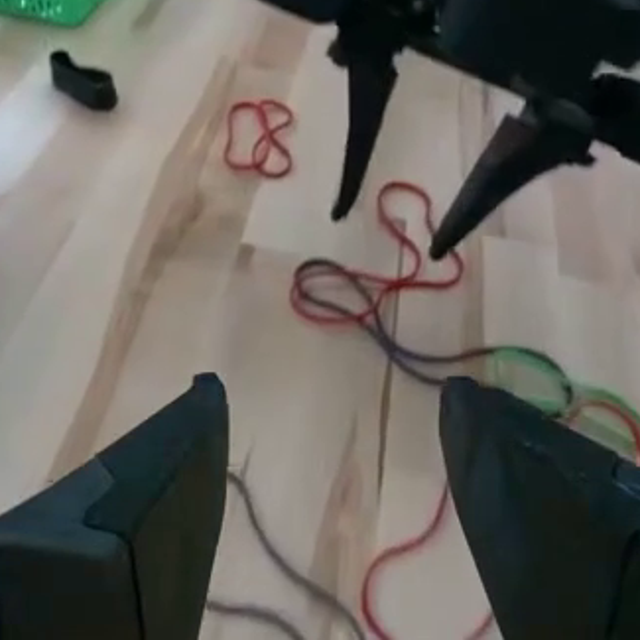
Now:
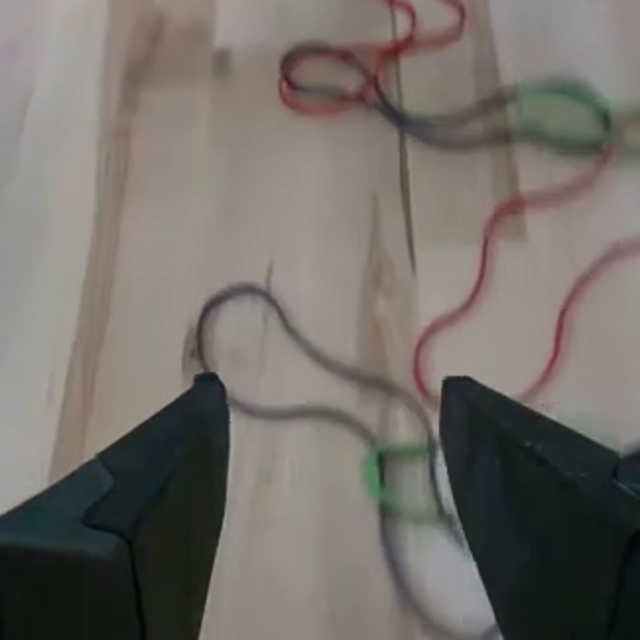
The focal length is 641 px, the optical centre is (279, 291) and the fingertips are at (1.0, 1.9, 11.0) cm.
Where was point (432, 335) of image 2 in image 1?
[384, 562]
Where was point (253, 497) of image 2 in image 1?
out of view
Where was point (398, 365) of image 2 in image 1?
[348, 585]
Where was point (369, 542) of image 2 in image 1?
out of view
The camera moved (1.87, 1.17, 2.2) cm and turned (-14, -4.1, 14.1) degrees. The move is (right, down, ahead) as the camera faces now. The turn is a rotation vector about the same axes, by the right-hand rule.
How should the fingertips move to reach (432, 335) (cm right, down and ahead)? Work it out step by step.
In image 1: (384, 562)
Lens distortion: small
Corrected for the turn = (384, 562) rotated by (14, 4.1, -14.1) degrees = (465, 359)
Shift in x = 465 − 432 = 33 px
Pixels from centre = 465 − 279 = 186 px
Depth = (focal length × move right − pixels from centre × move ahead) ÷ shift = (641 × 1.87 − 186 × 2.2) ÷ 33 = (1198.67 − 409.2) ÷ 33 = 789.47 ÷ 33 = 23.9 cm
Right of the camera = (x − centre x) × depth ÷ focal length = (432 − 279) × 23.9 ÷ 641 = 5.7 cm
Down from the camera = (y − centre y) × depth ÷ focal length = (335 − 291) × 23.9 ÷ 641 = 1.6 cm
Offset = (right, down, depth) − fingertips = (5.7, 1.6, 23.9) − (1.0, 1.9, 11.0) = (4.7, -0.3, 12.9) cm
Is that point where the fingertips would close? no
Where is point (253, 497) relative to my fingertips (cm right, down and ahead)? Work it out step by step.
In image 1: out of view, so can't triangulate
Depth ≈ 21.2 cm
Right of the camera = (x − centre x) × depth ÷ focal length = (253 − 279) × 21.2 ÷ 641 = -0.9 cm
Down from the camera = (y − centre y) × depth ÷ focal length = (497 − 291) × 21.2 ÷ 641 = 6.8 cm
Offset = (right, down, depth) − fingertips = (-0.9, 6.8, 21.2) − (1.0, 1.9, 11.0) = (-1.9, 4.9, 10.2) cm
Is that point where the fingertips would close? no
